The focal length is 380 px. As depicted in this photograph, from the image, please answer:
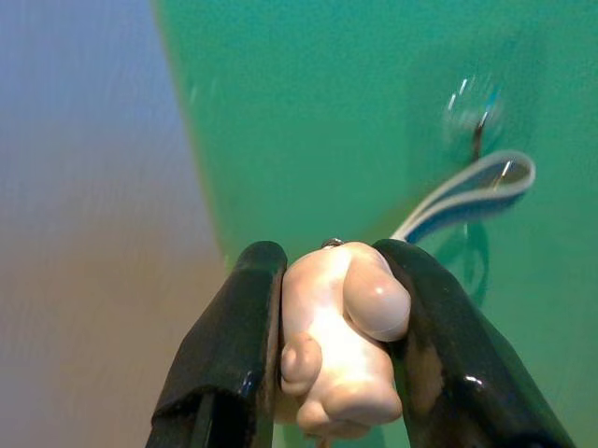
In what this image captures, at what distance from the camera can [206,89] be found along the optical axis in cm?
10.5

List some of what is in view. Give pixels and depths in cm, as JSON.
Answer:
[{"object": "pale charm", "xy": [338, 340], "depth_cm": 7.1}]

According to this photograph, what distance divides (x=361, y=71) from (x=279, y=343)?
3.08 inches

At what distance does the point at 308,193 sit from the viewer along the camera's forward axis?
11.9cm

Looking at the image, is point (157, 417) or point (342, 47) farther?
point (342, 47)

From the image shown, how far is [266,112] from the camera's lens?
0.357 ft

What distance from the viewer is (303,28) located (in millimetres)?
102

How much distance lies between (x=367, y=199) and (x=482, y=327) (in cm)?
6.6

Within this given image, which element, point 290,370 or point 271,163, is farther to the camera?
point 271,163

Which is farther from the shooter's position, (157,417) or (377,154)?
(377,154)

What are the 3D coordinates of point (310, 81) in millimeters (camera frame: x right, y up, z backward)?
(2, 40, -107)

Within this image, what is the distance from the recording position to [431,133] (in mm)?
119

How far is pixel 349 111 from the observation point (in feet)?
0.368

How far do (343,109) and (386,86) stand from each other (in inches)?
0.57

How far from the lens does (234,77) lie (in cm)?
10.4

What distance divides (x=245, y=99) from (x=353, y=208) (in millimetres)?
47

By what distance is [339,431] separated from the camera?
6.9cm

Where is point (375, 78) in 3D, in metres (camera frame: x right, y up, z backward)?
(0.021, 0.042, -0.110)
